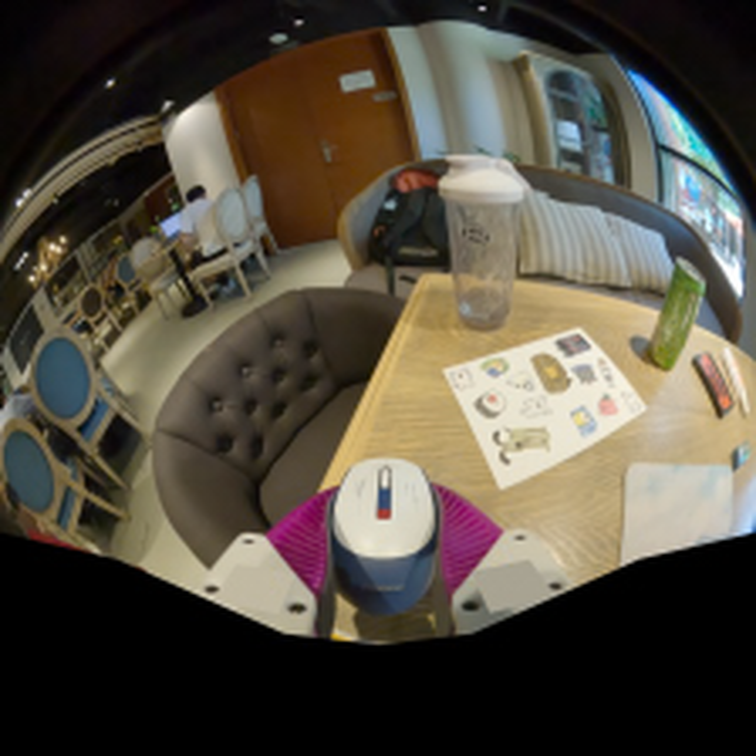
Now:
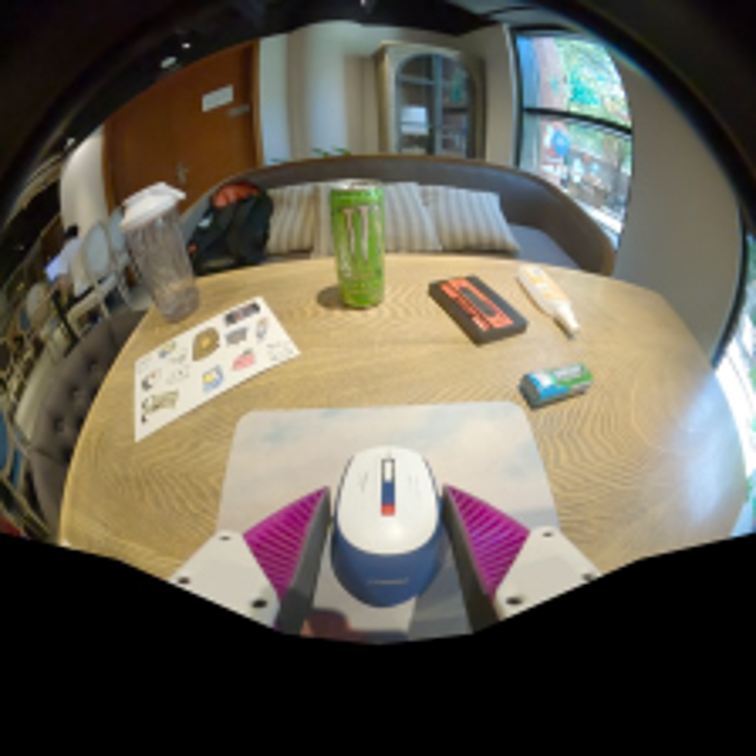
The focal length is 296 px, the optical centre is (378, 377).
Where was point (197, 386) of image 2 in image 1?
[569, 427]
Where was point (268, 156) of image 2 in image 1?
[425, 147]
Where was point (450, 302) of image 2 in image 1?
[708, 378]
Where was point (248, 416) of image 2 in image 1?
[631, 468]
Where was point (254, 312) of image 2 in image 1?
[585, 347]
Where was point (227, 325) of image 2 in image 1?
[566, 356]
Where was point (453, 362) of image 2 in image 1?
[712, 432]
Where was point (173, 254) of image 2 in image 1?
[512, 251]
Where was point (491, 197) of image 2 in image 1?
[658, 237]
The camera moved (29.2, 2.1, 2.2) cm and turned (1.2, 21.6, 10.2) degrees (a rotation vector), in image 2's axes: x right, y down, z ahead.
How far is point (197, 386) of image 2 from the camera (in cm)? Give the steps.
Match in image 1: (569, 427)
Lens distortion: too large to triangulate
Estimated depth ≈ 28.0 cm
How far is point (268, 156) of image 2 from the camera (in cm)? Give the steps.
Match in image 1: (425, 147)
Lens distortion: too large to triangulate
Estimated depth ≈ 198.9 cm
